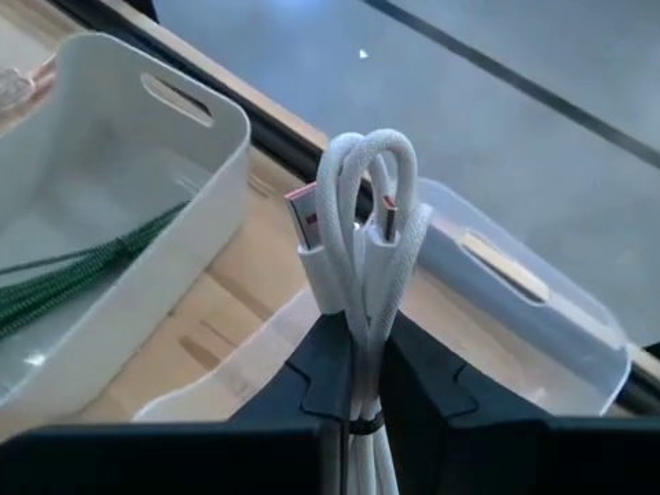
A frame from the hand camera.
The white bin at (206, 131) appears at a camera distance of 28.3 cm.
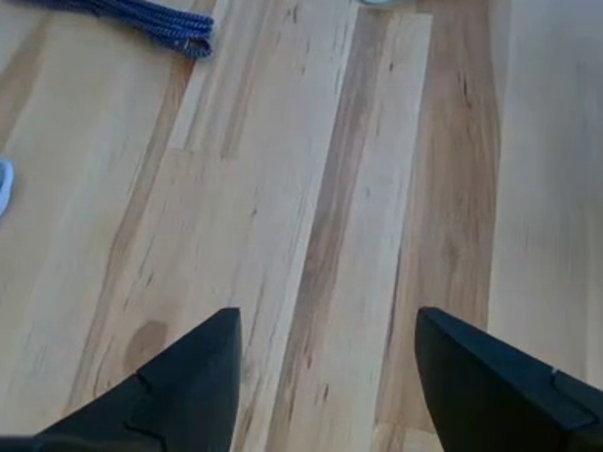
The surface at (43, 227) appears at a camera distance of 26.1 cm.
